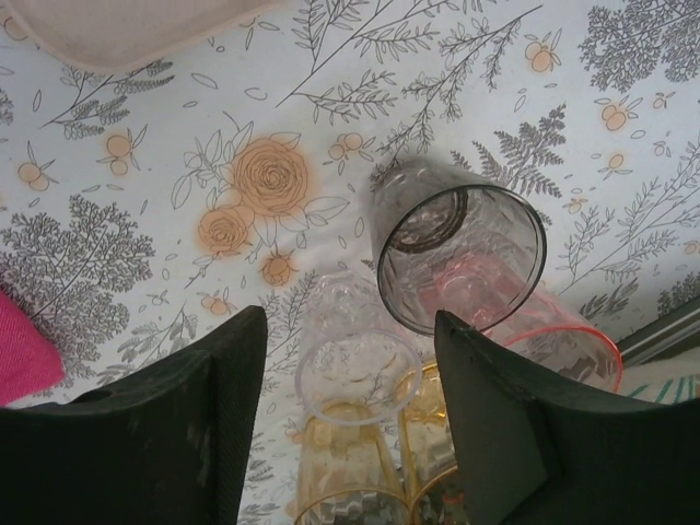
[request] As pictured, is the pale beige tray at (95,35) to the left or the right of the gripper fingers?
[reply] left
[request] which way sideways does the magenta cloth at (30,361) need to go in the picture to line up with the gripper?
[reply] right
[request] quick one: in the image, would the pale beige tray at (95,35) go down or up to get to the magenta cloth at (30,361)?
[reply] down
